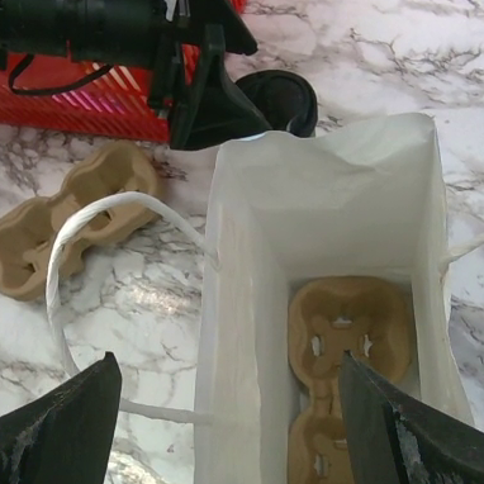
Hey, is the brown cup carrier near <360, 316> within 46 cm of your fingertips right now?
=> Yep
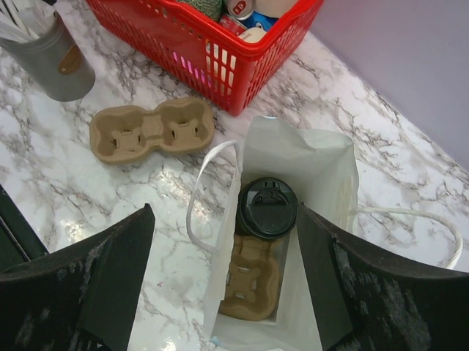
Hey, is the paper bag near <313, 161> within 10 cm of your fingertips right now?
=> Nope
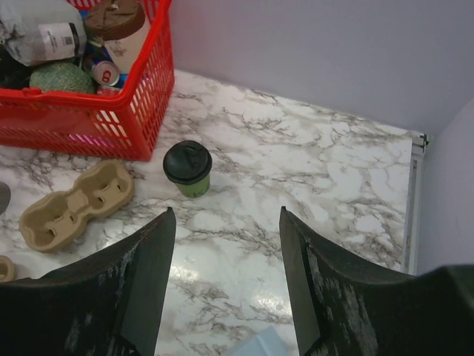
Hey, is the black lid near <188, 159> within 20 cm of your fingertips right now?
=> Nope
